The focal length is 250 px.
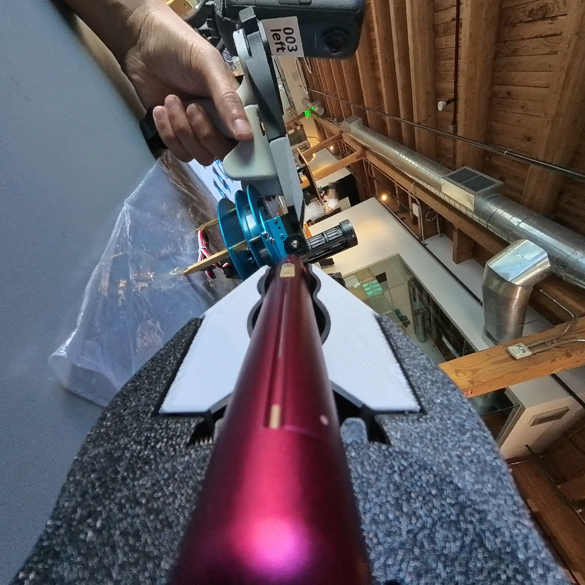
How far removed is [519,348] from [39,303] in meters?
2.988

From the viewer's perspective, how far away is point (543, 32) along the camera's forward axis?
224.3 centimetres

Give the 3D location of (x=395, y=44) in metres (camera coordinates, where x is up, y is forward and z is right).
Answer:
(3.892, 3.849, 1.608)

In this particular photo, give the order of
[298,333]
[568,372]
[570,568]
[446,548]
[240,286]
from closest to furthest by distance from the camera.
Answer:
[446,548], [298,333], [240,286], [568,372], [570,568]

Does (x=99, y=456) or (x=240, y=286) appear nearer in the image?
(x=99, y=456)

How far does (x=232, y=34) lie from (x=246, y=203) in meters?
0.147

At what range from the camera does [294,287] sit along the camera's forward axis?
9.9 cm

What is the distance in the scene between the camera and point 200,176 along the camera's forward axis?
0.324 meters

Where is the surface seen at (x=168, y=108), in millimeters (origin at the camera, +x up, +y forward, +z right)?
(155, 207, -104)

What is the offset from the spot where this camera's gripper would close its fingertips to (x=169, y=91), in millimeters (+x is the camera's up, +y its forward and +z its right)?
(159, 61, -106)

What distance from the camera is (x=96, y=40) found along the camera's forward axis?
218 mm

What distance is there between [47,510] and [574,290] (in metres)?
3.592

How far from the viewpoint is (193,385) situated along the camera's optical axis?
0.069m

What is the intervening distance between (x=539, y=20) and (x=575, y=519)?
7.282 m

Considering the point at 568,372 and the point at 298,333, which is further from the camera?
the point at 568,372

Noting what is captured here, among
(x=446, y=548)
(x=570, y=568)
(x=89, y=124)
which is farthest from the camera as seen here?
(x=570, y=568)

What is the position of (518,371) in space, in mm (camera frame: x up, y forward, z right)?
(-685, 2128, 1961)

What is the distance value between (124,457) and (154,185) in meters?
0.217

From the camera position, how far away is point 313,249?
0.492m

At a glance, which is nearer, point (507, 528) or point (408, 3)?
point (507, 528)

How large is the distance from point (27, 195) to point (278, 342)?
136mm

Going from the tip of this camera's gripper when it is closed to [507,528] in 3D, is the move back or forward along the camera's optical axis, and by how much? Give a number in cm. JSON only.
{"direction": "back", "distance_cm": 10.8}

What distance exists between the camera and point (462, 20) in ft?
8.626

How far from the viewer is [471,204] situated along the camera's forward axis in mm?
3043

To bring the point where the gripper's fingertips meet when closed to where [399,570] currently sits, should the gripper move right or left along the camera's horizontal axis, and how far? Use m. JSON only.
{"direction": "right", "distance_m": 0.017}

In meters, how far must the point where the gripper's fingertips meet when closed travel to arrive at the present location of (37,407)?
0.124

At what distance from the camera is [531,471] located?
4.987 m
